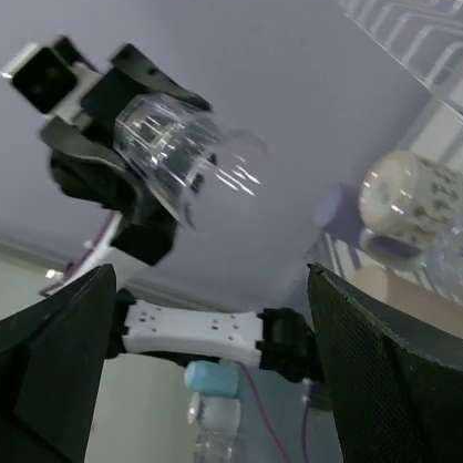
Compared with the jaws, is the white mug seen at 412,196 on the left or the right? right
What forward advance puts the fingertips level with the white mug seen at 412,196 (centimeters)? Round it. 17
